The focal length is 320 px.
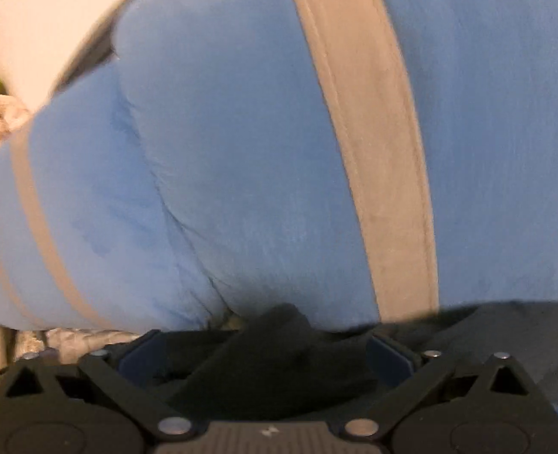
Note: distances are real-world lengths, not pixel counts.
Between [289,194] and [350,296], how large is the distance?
8.6 cm

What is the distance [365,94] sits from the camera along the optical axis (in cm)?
15.5

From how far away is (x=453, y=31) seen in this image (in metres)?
0.121

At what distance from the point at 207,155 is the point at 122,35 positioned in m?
0.136

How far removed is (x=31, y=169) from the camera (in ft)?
0.937

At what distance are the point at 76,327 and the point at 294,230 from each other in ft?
1.366

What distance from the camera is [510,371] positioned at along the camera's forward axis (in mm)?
64

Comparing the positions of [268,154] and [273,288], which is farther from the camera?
[273,288]

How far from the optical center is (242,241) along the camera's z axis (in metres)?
0.234

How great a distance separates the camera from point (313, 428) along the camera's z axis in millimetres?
53

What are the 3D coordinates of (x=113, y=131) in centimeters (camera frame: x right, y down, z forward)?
(-15.2, -9.2, 26.0)

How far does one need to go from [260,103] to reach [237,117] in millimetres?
18

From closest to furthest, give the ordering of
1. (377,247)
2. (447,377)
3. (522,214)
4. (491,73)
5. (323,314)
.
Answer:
(447,377), (491,73), (522,214), (377,247), (323,314)

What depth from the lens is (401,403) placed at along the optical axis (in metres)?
0.061

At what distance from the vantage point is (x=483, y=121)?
0.134m

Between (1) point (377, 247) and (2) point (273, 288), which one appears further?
(2) point (273, 288)

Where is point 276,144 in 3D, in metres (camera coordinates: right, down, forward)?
(-0.001, -0.049, 0.188)

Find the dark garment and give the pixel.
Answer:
(270, 367)
